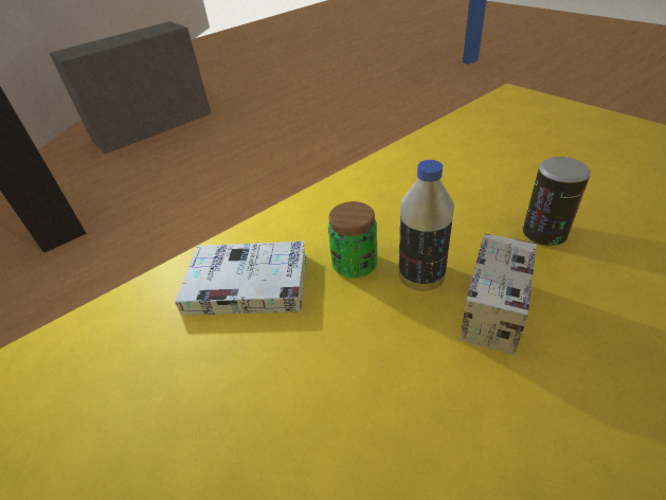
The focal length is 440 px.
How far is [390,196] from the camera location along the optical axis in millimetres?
803

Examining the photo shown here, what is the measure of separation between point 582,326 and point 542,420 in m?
0.152

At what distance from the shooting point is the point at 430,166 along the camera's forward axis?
52.4 centimetres

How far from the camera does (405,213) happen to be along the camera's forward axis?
554 mm

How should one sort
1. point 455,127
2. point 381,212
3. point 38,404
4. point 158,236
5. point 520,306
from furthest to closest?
point 158,236 → point 455,127 → point 381,212 → point 38,404 → point 520,306

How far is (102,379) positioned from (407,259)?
1.398 feet

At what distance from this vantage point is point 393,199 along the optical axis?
79.5 cm

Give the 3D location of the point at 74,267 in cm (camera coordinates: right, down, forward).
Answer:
(-118.9, 8.0, 199.7)

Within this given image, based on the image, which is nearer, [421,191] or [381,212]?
[421,191]

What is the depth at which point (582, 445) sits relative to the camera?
17.62 inches

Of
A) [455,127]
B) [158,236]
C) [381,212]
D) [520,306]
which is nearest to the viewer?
[520,306]

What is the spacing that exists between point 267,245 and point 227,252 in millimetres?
63

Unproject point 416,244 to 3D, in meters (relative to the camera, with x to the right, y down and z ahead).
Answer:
(0.109, -0.008, 0.568)

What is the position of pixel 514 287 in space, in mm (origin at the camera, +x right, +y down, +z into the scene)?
(213, 44, 512)

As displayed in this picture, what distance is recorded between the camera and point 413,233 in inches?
22.05

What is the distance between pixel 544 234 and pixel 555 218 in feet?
0.106

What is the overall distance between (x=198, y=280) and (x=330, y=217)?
8.44 inches

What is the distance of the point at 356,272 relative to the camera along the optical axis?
63.8 cm

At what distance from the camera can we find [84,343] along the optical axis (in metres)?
0.599

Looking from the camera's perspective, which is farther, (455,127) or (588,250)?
(455,127)

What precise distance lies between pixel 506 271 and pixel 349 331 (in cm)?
21.1

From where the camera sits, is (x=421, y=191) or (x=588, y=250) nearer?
(x=421, y=191)

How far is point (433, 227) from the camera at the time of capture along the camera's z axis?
1.788 ft
